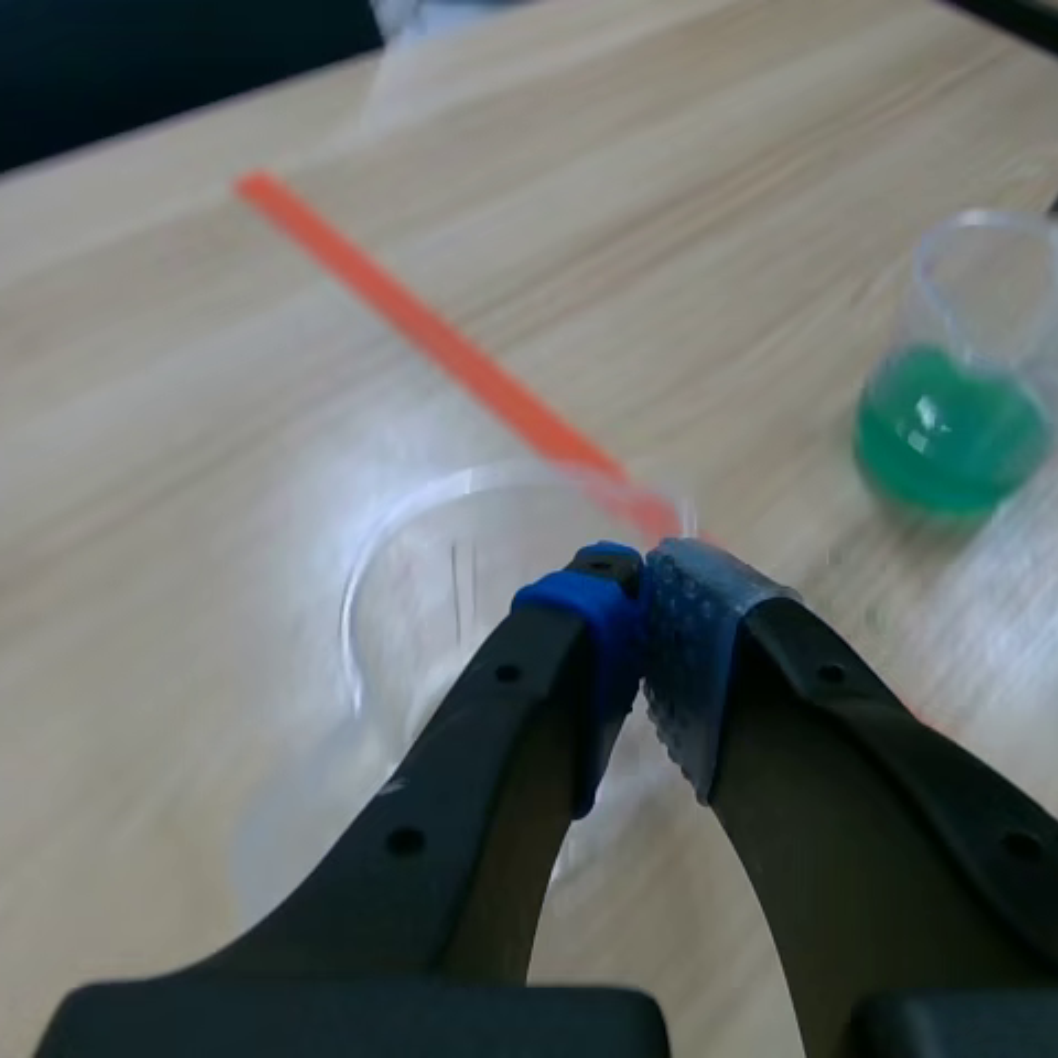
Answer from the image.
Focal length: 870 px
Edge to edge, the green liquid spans 7 cm.
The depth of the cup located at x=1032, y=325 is 36 cm.
